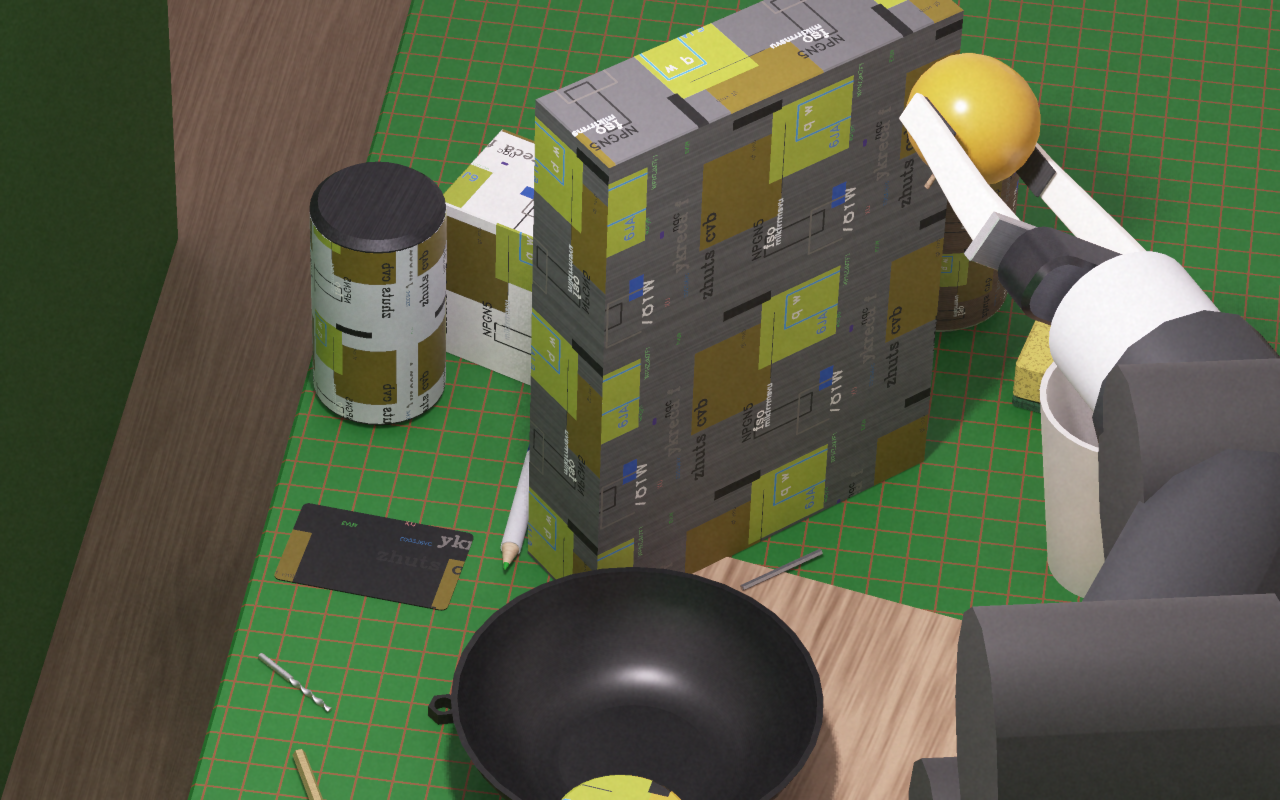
The distance between the lens and the surface at (986, 389) is 2.62 m.
From where the picture was taken, the card located at (374, 556) is about 2.52 m away.
The z-distance from the camera to the bowl located at (637, 689) is 2.45 m.
